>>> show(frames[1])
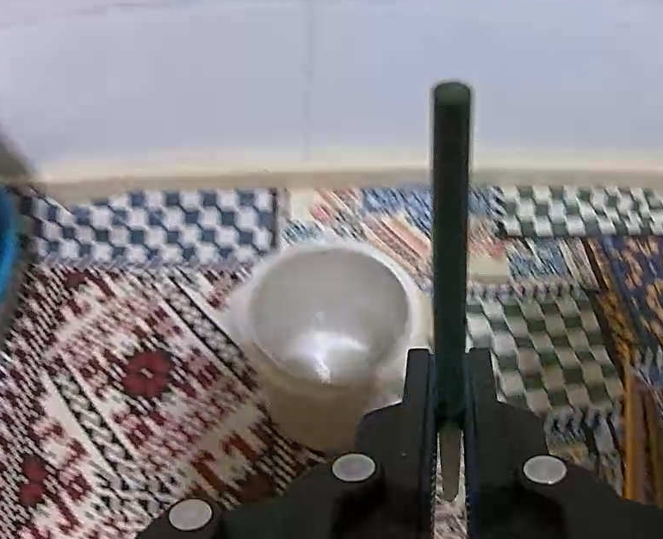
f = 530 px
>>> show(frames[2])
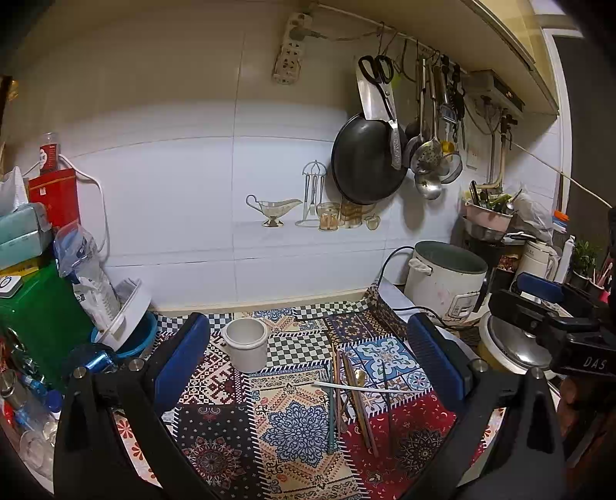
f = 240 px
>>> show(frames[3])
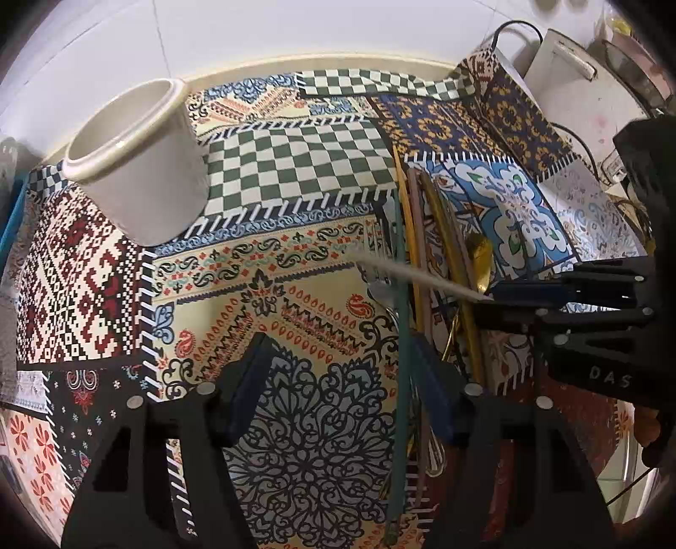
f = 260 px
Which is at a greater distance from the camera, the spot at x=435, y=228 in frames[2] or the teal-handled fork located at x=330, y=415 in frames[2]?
the spot at x=435, y=228 in frames[2]

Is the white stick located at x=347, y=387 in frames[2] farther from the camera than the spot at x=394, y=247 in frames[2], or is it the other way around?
the spot at x=394, y=247 in frames[2]

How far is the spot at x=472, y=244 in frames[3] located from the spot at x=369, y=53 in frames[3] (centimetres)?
about 28.7 cm

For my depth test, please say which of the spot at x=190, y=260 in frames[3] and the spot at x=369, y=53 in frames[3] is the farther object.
the spot at x=369, y=53 in frames[3]

